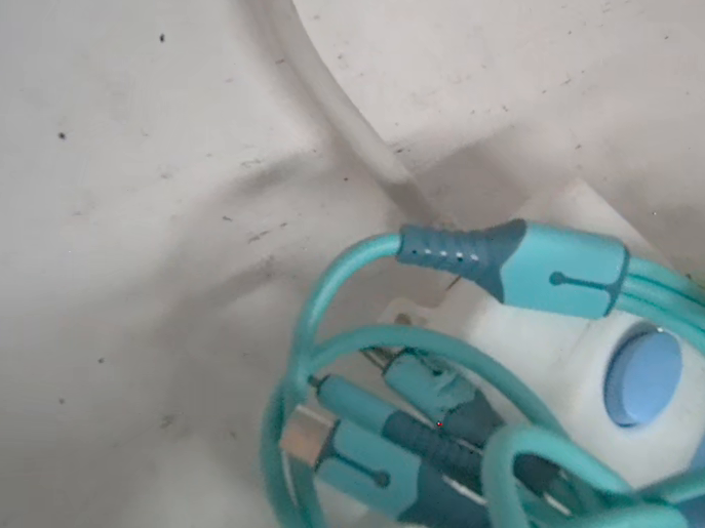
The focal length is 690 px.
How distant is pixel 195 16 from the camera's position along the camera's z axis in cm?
15.8

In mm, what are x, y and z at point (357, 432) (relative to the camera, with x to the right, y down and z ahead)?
(1, 23, 104)

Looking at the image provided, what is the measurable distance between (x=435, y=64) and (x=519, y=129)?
0.026m

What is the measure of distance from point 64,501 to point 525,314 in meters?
0.088

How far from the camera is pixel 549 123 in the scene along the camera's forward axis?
17.2cm

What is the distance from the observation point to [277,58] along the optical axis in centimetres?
16.0

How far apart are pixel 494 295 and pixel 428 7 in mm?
84

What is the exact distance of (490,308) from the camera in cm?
12.4

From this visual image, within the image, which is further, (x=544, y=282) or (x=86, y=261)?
(x=86, y=261)

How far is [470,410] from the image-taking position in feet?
0.364

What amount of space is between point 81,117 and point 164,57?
0.021 metres

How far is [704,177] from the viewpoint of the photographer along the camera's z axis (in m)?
0.180

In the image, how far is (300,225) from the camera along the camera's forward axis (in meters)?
0.151

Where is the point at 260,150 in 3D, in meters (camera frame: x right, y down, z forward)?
(-0.019, -0.023, 0.153)

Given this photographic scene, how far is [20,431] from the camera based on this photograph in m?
0.132

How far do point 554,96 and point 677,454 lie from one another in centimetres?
9.0

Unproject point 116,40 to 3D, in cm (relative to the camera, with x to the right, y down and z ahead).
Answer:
(-4.8, -4.4, 15.3)

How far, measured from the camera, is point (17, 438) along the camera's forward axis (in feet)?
0.431

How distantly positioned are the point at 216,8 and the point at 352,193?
0.049 meters
